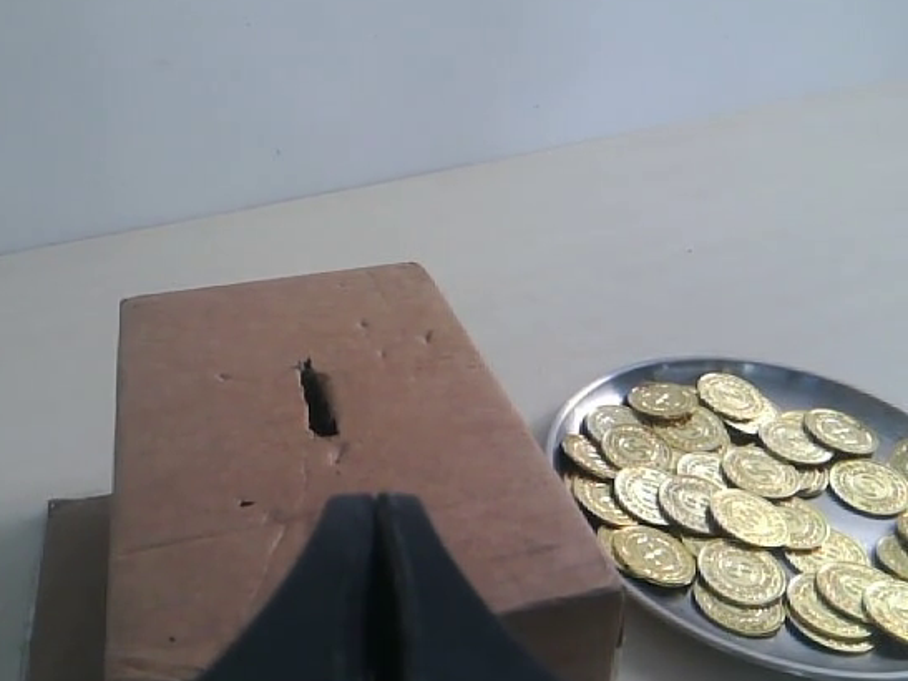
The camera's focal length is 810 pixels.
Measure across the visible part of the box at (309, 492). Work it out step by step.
True size ≈ 13.5 cm
Edges: (111, 501), (559, 481)
Size in pixels = √((559 - 111)² + (501 - 481)²) = 448 px
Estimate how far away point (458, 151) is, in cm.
73.2
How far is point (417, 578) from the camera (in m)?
0.09
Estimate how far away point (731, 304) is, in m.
0.53
